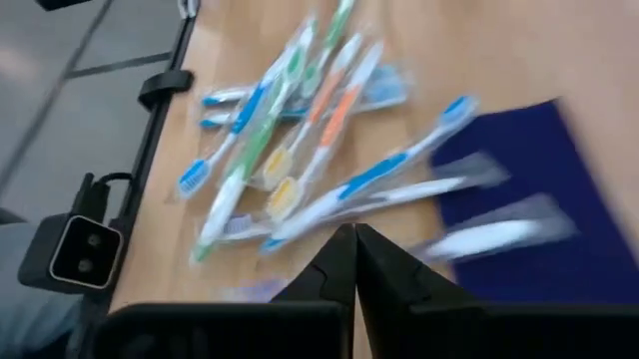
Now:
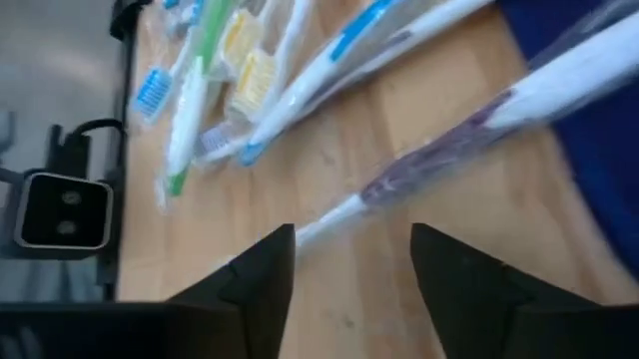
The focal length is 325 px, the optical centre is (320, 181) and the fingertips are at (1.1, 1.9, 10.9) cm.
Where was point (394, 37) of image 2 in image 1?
[376, 197]
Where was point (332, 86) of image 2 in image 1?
[334, 215]
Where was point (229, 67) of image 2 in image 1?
[265, 181]
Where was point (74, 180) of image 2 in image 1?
[100, 226]
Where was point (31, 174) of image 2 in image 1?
[73, 215]
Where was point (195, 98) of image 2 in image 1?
[233, 194]
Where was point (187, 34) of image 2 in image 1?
[221, 134]
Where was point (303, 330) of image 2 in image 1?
out of view
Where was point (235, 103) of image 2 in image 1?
[269, 209]
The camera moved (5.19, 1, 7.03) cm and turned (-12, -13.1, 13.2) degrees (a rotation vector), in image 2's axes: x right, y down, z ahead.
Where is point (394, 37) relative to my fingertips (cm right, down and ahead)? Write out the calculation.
Match in image 1: (376, 197)
Lens distortion: small
With the camera's turn undone = (376, 197) rotated by (12, 13.1, -13.2) degrees = (453, 104)
Shift in y = 104 - 37 = 67 px
Pixels from centre = 104 - 181 = -77 px
Depth = (focal length · move down - pixels from centre · move ahead) / shift = (325 · 1 - (-77) · 7.03) / 67 = (325 - (-541.31)) / 67 = 866.31 / 67 = 12.9 cm
Right of the camera = (x - centre x) · depth / focal length = (394 - 320) · 12.9 / 325 = 2.9 cm
Down from the camera = (y - centre y) · depth / focal length = (37 - 181) · 12.9 / 325 = -5.7 cm
Offset = (right, down, depth) - fingertips = (2.9, -5.7, 12.9) - (1.1, 1.9, 10.9) = (1.8, -7.6, 2.0) cm
Would closing now pinch that exact spot? no
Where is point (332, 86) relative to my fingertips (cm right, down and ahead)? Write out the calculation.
Match in image 1: (334, 215)
Lens distortion: small
With the camera's turn undone = (334, 215) rotated by (12, 13.1, -13.2) degrees = (410, 134)
Shift in x = 410 - 332 = 78 px
Pixels from centre = 410 - 320 = 90 px
Depth = (focal length · move right - pixels from centre · move ahead) / shift = (325 · 5.19 - 90 · 7.03) / 78 = (1686.75 - 632.7) / 78 = 1054.05 / 78 = 13.5 cm
Right of the camera = (x - centre x) · depth / focal length = (332 - 320) · 13.5 / 325 = 0.5 cm
Down from the camera = (y - centre y) · depth / focal length = (86 - 181) · 13.5 / 325 = -3.9 cm
Offset = (right, down, depth) - fingertips = (0.5, -3.9, 13.5) - (1.1, 1.9, 10.9) = (-0.6, -5.8, 2.6) cm
Would closing now pinch that exact spot? no
